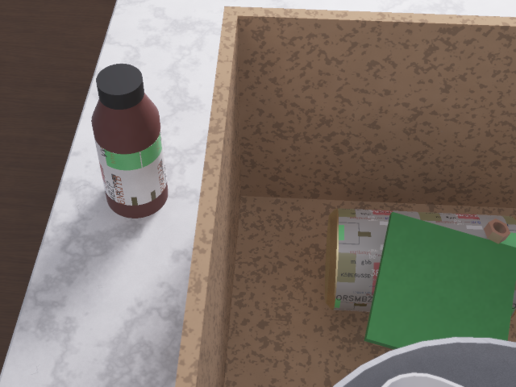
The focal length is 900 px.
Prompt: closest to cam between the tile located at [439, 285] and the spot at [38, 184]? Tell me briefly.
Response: The tile located at [439, 285] is the nearer one.

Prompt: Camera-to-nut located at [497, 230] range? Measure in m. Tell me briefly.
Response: Depth: 0.551 m.

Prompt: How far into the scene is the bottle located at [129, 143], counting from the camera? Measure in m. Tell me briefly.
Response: Estimated at 0.592 m.

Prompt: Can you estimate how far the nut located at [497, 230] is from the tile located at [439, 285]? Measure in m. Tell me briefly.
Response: My estimate is 0.056 m.

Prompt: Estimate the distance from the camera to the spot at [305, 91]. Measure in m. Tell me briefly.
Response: Looks like 0.578 m.

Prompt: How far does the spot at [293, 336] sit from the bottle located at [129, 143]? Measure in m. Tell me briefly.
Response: roughly 0.166 m

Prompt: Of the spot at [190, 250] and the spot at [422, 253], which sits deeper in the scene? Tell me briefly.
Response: The spot at [190, 250] is the farther one.

